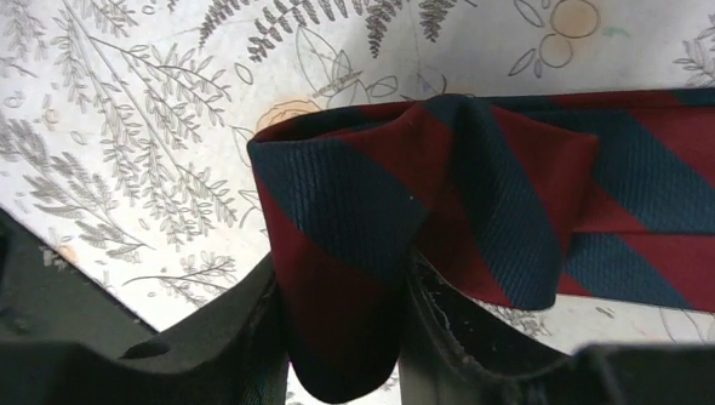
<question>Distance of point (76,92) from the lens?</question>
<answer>216 mm.</answer>
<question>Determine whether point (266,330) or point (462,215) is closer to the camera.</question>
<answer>Point (266,330).</answer>
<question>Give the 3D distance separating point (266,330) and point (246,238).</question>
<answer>128 mm.</answer>
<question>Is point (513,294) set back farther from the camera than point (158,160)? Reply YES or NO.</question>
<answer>NO.</answer>
